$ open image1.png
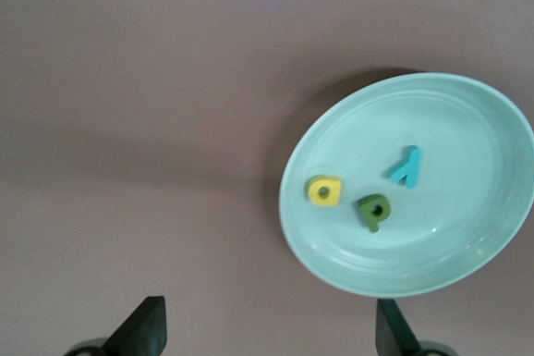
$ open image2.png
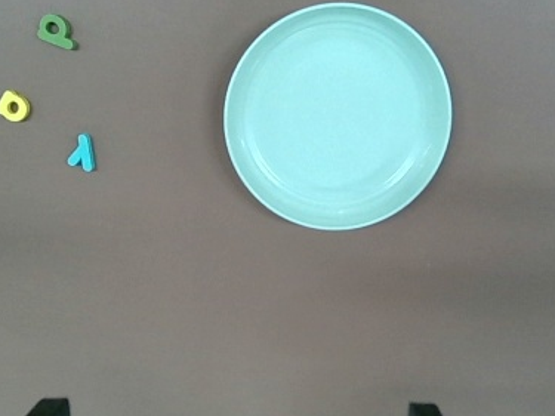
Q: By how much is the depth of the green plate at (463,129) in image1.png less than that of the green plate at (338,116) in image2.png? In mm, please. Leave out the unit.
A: 251
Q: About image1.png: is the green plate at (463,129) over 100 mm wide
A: Yep.
